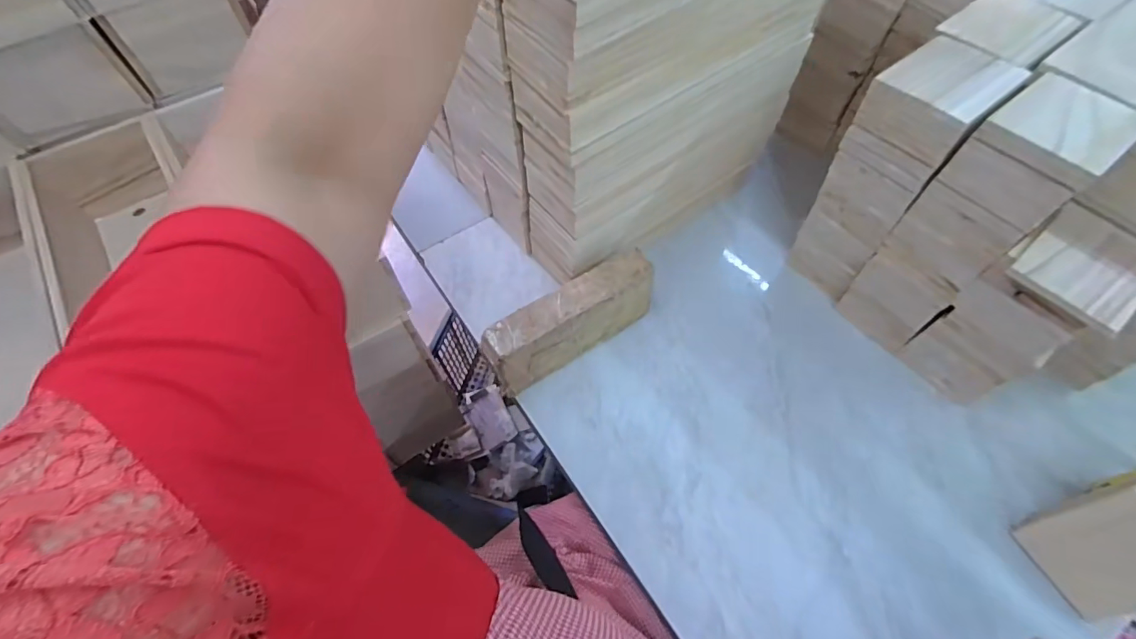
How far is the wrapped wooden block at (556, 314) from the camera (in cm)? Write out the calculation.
Edges: (491, 365), (652, 267)
Physical size ≈ 22.4 cm
Size in the image = √((652 - 491)² + (365 - 267)²) = 188 px
Focal length ≈ 500 px
Distance = focal length · physical size / size in the image = 500 · 22.4 / 188 = 59.6 cm
